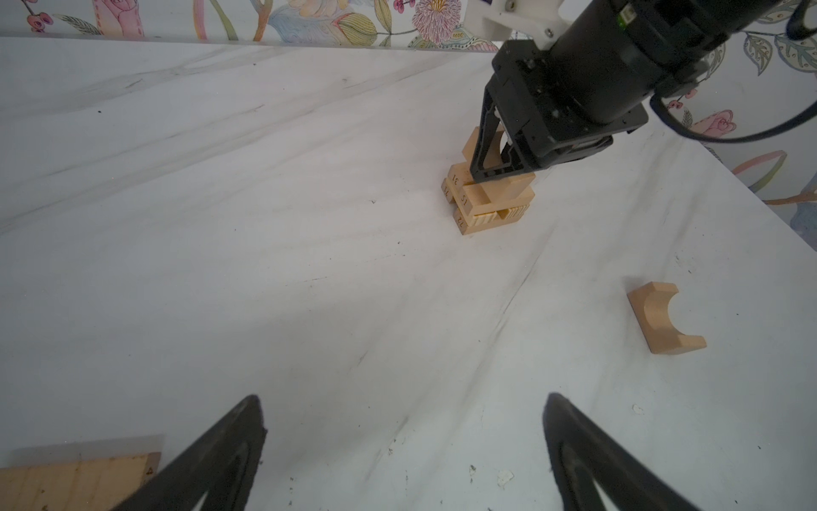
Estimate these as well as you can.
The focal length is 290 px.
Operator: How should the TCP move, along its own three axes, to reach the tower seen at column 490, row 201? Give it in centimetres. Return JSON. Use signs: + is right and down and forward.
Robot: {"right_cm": 8.5, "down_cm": -0.3, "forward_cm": 20.0}
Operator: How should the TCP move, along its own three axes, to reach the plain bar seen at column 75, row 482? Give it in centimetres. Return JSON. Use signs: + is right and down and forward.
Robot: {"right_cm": -17.4, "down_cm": 8.5, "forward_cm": 2.5}
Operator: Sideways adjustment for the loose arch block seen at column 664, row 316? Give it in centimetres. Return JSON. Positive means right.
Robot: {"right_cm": 26.3}
